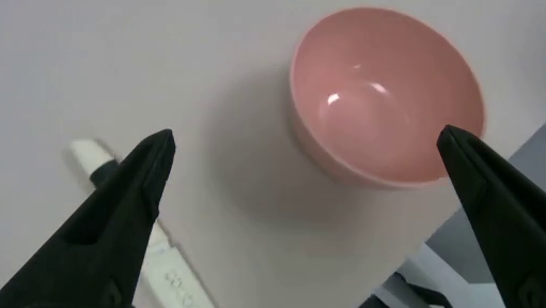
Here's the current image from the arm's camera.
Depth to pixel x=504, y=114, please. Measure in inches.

14.0 in

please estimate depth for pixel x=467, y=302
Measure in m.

0.980 m

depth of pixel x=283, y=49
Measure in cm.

34.9 cm

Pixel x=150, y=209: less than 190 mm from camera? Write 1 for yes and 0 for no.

1

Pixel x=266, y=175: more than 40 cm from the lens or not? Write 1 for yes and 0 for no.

0

